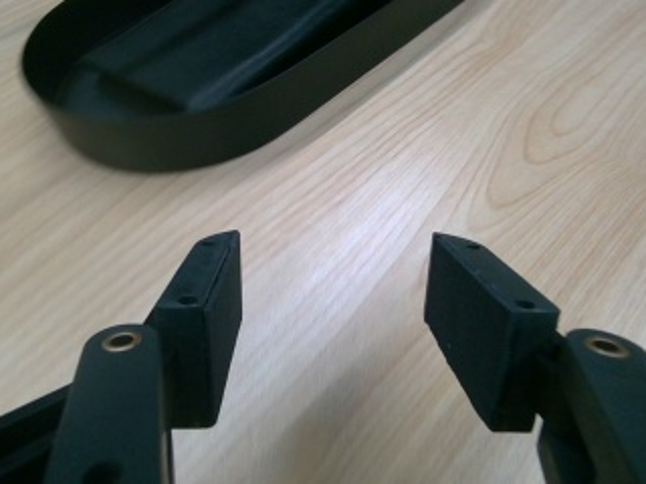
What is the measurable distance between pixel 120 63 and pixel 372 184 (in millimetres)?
147

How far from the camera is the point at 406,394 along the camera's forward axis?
134 millimetres

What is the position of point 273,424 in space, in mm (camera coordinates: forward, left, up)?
(130, 15, -55)

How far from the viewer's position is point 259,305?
0.503 ft

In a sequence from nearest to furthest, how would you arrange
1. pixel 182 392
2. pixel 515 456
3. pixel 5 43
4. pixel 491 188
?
1. pixel 182 392
2. pixel 515 456
3. pixel 491 188
4. pixel 5 43

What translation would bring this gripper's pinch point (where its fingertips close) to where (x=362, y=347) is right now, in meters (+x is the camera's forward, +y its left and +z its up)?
(0.029, -0.011, -0.027)

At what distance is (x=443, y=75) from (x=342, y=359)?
0.156m

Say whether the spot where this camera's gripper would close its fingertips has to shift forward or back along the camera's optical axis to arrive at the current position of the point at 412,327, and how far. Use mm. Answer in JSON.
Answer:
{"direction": "forward", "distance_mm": 32}

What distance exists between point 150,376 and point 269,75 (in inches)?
7.10

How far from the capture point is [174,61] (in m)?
0.213

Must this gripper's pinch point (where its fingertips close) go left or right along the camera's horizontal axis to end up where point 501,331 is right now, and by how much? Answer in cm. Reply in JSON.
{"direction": "right", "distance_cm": 2.8}

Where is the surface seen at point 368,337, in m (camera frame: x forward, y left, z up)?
(0.145, -0.015, -0.031)

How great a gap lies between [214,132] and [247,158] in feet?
0.067

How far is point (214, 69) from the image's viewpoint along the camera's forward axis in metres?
0.206

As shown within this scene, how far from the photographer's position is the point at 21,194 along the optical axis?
0.191 metres

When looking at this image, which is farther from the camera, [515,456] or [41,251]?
[41,251]

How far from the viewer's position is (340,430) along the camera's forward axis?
0.422 feet

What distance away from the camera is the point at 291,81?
0.620 feet

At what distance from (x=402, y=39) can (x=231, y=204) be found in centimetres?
13.3

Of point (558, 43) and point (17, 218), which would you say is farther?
point (558, 43)

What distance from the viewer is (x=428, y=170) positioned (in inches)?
7.34

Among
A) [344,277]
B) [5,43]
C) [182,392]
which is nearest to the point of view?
[182,392]

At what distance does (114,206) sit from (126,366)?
142mm

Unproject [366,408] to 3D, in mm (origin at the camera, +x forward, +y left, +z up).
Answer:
(132, -13, -50)

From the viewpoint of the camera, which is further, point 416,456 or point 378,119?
point 378,119

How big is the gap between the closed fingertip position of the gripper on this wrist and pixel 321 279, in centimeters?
4.5

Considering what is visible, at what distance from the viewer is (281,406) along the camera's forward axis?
0.436 feet
